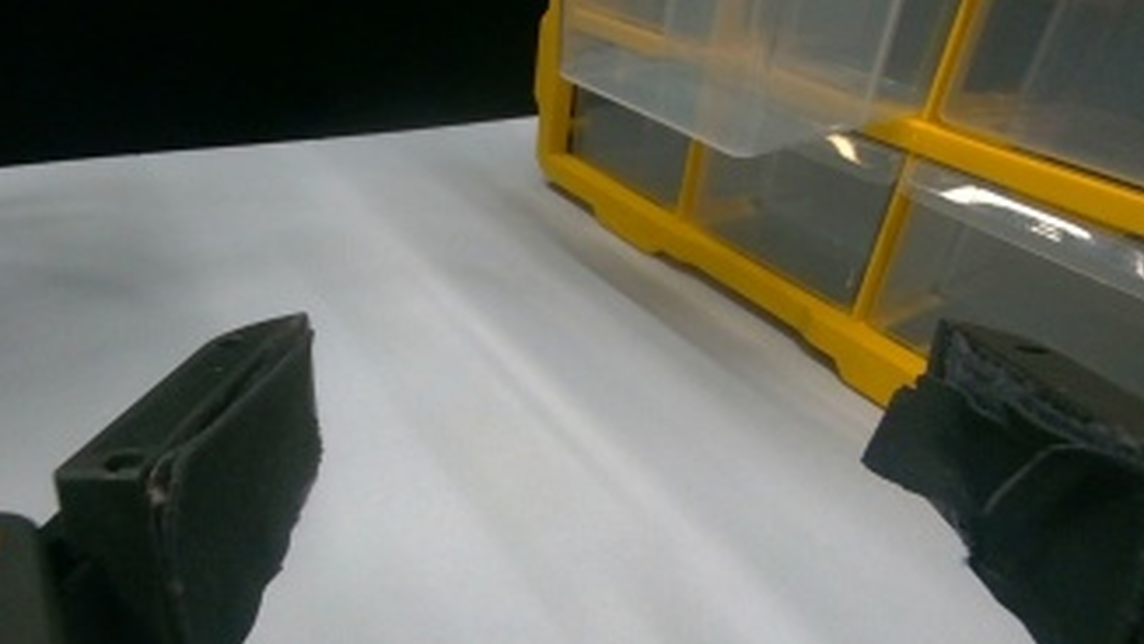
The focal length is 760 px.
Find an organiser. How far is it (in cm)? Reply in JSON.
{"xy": [757, 12], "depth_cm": 24.1}
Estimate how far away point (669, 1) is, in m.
0.272
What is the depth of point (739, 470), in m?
0.298
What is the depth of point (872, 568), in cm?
25.9
